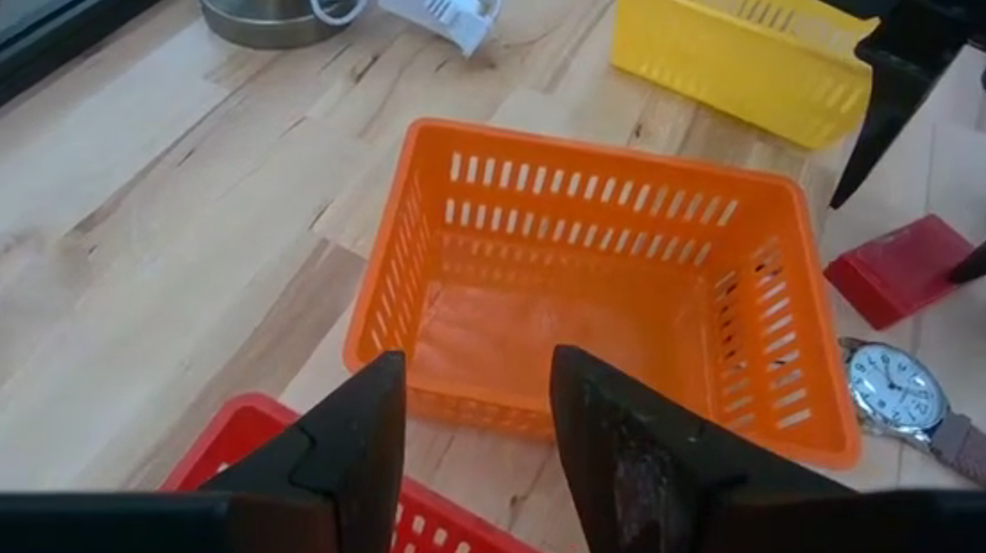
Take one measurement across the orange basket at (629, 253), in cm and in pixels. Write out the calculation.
Physical size ≈ 15.1 cm
Edges: (372, 259), (834, 335)
Size in pixels = √((834 - 372)² + (335 - 259)²) = 468 px
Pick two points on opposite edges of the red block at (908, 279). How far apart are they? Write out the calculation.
Physical size ≈ 3.6 cm
Edges: (886, 234), (922, 307)
Size in pixels = √((922 - 886)² + (307 - 234)²) = 81 px
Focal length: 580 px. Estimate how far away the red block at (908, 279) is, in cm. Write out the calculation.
Distance = focal length · physical size / size in pixels = 580 · 3.6 / 81 = 25.8 cm
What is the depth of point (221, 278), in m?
0.256
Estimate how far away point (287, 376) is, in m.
0.231
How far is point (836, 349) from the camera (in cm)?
18.2
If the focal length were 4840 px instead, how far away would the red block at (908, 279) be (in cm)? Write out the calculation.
Distance = focal length · physical size / size in pixels = 4840 · 3.6 / 81 = 215.1 cm
